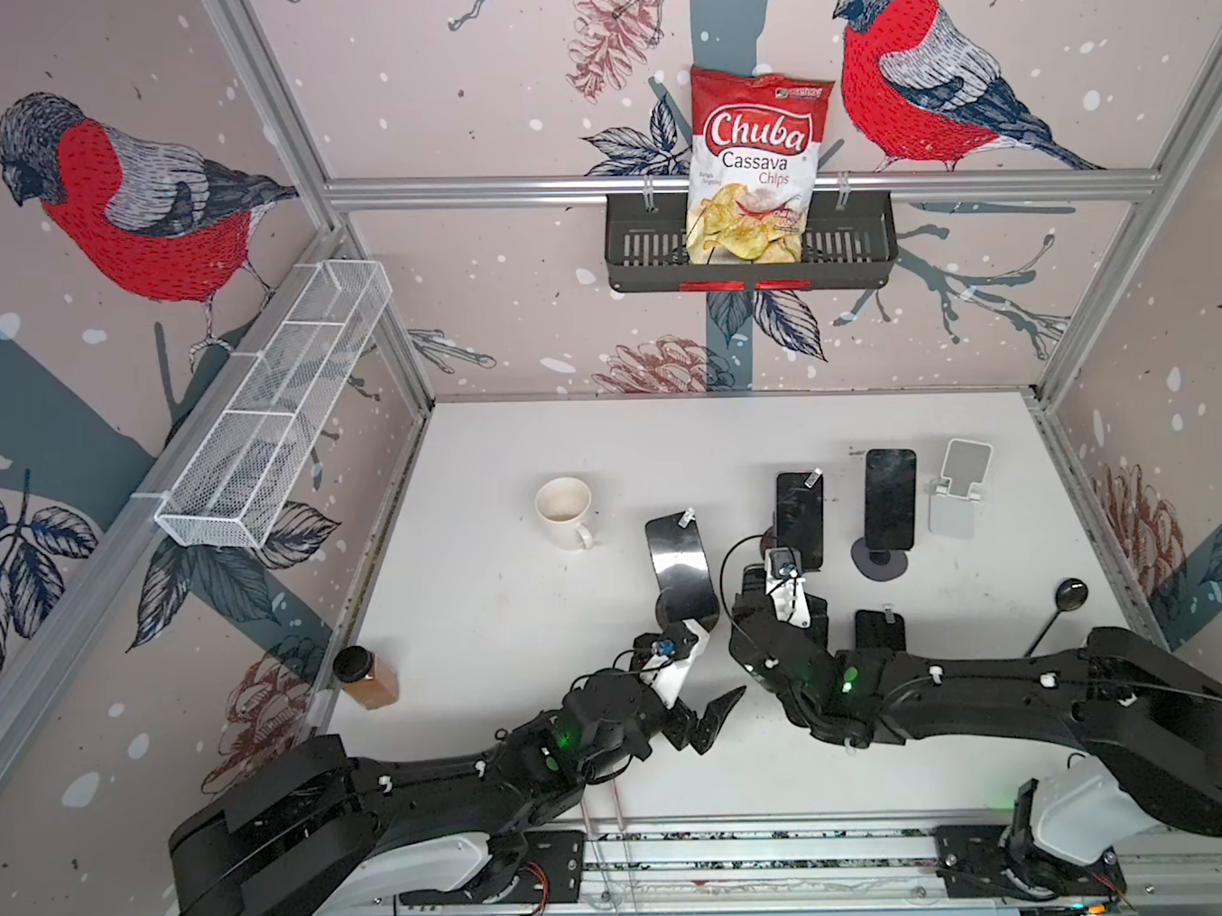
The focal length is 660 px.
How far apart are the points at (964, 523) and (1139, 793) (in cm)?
62.0
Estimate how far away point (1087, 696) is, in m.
0.466
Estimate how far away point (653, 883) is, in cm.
73.7
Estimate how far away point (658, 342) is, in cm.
119.9
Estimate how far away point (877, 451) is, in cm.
93.9
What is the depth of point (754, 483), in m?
1.103
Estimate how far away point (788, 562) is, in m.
0.725
